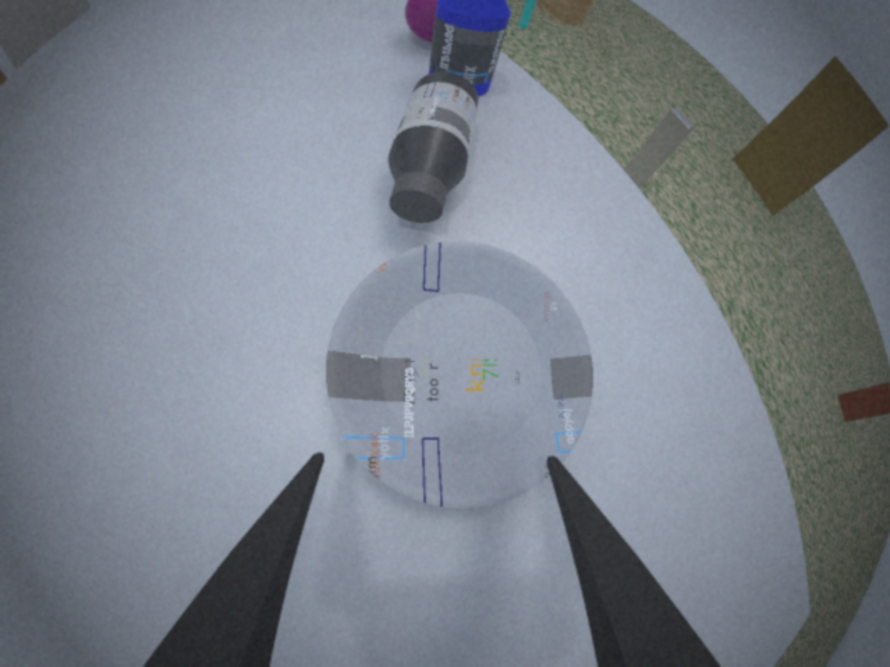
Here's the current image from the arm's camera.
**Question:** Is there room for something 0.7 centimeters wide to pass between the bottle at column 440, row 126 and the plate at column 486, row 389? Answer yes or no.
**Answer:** yes

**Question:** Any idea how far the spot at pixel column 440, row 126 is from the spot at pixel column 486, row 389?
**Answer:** around 14.6 centimeters

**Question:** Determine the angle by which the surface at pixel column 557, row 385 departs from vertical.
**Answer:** around 62 degrees

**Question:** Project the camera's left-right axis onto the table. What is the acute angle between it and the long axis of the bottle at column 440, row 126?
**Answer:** around 81 degrees

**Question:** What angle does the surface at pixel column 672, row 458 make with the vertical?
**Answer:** around 90 degrees

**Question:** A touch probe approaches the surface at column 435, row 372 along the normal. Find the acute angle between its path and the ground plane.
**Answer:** around 90 degrees

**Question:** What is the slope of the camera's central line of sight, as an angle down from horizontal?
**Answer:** around 73 degrees

